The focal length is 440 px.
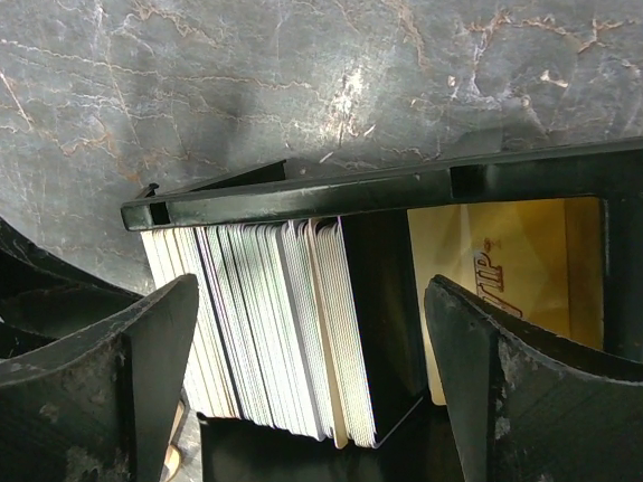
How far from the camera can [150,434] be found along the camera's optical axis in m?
0.107

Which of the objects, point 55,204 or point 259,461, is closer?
point 259,461

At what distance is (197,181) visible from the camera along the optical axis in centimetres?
22.2

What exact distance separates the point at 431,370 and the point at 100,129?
0.210 metres

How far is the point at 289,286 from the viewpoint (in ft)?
0.496

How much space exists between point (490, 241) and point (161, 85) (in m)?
0.168

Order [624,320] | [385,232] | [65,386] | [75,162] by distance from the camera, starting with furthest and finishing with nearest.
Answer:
[75,162]
[385,232]
[624,320]
[65,386]

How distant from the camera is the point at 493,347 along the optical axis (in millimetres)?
94

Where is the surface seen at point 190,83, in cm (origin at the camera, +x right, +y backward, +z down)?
(-6.2, -20.5, -7.5)

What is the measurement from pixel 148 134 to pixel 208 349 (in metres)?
0.119

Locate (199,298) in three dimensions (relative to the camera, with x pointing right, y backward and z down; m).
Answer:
(-0.047, -0.168, 0.022)

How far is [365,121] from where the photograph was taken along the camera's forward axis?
0.179 meters

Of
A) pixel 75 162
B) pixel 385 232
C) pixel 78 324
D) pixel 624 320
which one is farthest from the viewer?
pixel 75 162

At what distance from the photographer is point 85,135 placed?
24.2 centimetres

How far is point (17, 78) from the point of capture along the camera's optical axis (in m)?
0.249

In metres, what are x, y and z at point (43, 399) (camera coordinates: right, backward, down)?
(-0.042, -0.065, 0.024)

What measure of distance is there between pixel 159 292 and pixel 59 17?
187mm

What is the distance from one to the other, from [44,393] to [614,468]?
83 millimetres

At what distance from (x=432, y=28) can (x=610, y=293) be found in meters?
0.113

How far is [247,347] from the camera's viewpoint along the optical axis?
0.167 meters

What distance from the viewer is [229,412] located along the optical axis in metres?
0.181

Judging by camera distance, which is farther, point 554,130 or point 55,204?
point 55,204
